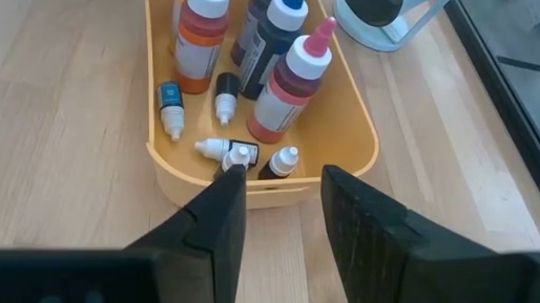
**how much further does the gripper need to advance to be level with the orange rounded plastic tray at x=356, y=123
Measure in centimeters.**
13.0

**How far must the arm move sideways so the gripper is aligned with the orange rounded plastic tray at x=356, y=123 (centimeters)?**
right: 6.2

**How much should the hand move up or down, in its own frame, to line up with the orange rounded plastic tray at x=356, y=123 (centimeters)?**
down: 2.2

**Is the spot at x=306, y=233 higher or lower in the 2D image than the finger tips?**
lower

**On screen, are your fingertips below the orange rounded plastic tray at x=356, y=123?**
yes

